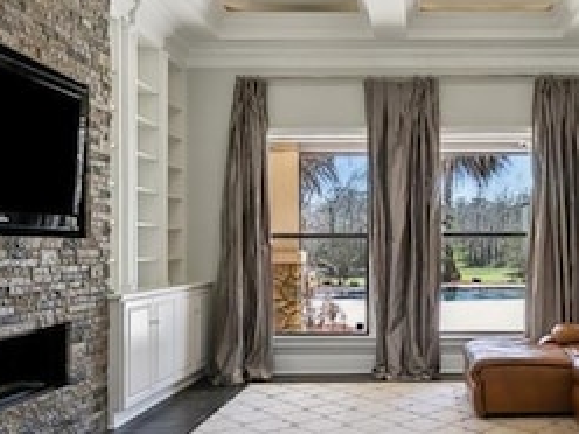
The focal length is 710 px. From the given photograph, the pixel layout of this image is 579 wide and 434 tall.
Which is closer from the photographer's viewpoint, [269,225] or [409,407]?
[409,407]

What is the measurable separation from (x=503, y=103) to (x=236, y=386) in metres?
3.71

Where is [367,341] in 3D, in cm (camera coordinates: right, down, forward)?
(80, 124, 697)

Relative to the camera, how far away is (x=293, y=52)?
6989mm

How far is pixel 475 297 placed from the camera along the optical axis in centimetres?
712

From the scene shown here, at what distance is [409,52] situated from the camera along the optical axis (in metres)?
6.84

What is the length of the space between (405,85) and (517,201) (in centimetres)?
167

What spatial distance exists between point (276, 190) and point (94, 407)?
3168 millimetres

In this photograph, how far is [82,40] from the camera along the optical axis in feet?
16.0

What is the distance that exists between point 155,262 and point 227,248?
798 mm

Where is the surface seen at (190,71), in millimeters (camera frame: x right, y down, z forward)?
(-912, -1420, 7262)

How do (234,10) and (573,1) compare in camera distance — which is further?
(234,10)

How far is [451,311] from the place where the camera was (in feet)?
23.3

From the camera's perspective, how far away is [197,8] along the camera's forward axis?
6.29m

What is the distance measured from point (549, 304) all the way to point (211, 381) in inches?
129

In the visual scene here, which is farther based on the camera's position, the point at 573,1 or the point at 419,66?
the point at 419,66

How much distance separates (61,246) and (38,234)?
27 centimetres

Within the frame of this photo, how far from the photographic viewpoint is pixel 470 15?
21.2 feet

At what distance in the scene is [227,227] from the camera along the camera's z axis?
7.02 meters

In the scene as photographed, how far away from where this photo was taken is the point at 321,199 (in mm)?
7396

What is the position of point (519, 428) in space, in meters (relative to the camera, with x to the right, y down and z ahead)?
(1.60, 1.46, 4.68)
